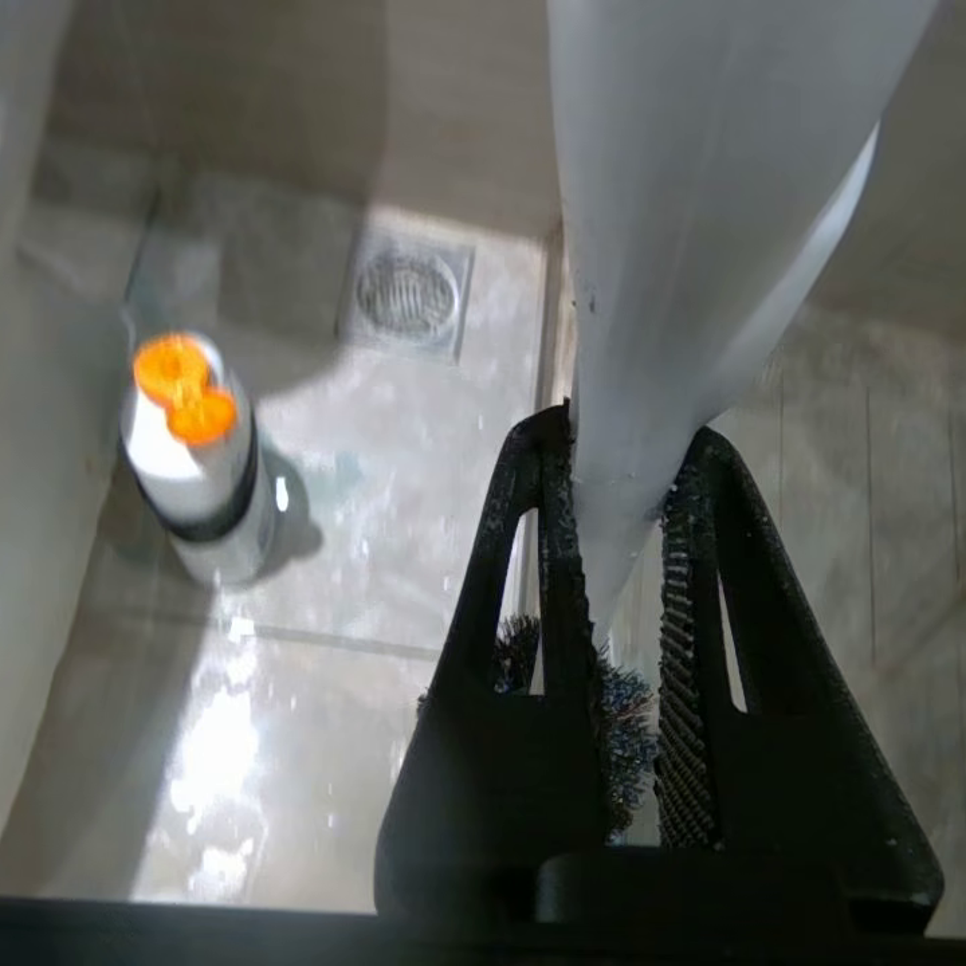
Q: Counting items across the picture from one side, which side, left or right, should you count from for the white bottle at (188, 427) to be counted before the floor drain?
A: Left
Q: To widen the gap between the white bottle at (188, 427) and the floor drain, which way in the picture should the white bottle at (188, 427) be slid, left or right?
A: Left
